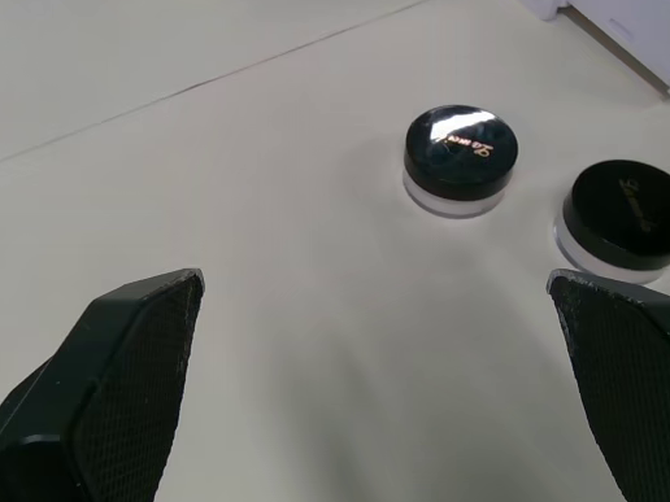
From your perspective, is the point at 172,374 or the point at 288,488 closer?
the point at 172,374

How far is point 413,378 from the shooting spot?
0.659 ft

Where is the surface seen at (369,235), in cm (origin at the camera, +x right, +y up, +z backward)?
(1.6, 0.8, -24.5)

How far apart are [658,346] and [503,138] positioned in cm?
19.0

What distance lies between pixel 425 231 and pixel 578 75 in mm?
152

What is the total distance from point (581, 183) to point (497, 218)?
0.04m

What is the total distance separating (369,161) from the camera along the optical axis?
27.2cm

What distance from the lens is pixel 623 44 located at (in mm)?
297

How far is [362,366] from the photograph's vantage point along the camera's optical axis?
20.6 centimetres

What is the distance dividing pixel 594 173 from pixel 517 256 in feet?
0.16

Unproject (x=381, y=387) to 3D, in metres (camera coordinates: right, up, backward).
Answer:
(0.018, -0.053, -0.200)

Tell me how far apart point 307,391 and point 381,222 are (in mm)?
90

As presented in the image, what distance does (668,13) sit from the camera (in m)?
0.27

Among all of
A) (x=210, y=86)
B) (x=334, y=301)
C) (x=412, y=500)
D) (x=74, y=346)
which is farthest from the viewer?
(x=210, y=86)

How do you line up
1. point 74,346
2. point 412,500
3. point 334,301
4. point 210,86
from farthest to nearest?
point 210,86 → point 334,301 → point 412,500 → point 74,346

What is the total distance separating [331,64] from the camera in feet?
1.07

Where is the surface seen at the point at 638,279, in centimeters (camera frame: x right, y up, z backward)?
(13.0, -1.2, -21.8)

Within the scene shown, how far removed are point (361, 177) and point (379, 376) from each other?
109 millimetres

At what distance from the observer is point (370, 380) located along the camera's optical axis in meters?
0.20

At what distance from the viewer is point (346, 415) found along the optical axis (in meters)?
0.20

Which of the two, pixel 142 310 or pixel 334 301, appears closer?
pixel 142 310

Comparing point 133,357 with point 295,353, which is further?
point 295,353

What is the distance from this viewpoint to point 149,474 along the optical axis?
0.07 m
